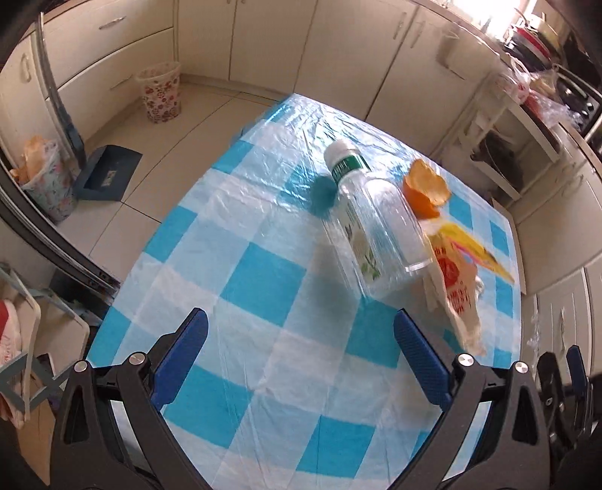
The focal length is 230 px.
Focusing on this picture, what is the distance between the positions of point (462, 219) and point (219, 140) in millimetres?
883

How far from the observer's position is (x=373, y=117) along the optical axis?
900 mm

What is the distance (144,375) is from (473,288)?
0.923 feet

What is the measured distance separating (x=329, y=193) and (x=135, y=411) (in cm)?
23.8

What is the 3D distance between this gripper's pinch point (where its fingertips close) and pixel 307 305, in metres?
0.054

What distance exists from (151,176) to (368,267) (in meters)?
0.835

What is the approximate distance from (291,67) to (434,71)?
61.5 centimetres

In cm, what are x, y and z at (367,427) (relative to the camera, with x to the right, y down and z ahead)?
(5.5, 14.9, 14.1)

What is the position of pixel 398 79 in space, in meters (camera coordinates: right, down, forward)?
(0.401, -0.673, 0.701)

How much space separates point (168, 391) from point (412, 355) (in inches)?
3.90

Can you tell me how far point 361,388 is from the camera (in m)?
0.158

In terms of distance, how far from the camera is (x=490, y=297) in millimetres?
231

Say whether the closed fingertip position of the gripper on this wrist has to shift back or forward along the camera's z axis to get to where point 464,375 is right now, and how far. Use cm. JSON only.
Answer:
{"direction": "back", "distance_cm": 7.7}

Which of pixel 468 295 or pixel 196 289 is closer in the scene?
pixel 196 289

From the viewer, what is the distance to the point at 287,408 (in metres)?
0.140

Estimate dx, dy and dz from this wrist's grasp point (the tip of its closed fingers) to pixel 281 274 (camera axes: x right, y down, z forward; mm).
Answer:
(-15, -11, 58)

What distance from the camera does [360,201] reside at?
181 mm

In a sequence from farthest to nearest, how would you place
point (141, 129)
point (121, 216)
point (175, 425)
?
point (141, 129) > point (121, 216) > point (175, 425)

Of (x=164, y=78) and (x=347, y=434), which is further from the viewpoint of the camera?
(x=164, y=78)

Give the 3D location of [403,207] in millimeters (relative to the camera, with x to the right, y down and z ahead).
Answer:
(87, -32, 179)

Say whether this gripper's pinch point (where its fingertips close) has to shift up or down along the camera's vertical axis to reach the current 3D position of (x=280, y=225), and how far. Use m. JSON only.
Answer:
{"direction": "up", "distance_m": 0.053}

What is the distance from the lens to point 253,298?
0.175m

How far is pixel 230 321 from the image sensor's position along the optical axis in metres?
0.162

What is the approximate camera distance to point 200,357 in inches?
5.66

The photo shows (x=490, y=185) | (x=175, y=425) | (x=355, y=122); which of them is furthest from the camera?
(x=490, y=185)

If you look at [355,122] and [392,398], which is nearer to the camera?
[392,398]

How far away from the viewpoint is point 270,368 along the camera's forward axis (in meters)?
0.153
